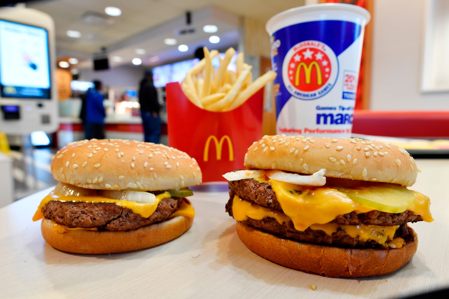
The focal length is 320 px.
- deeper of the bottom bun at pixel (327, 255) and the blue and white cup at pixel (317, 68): the blue and white cup
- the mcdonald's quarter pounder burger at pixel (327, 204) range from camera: 17.7 cm
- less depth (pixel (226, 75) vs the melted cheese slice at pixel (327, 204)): the melted cheese slice at pixel (327, 204)
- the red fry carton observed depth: 32.9 cm
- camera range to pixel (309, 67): 29.0 cm
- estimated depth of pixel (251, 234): 20.5 cm
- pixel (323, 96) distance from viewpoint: 29.0 cm
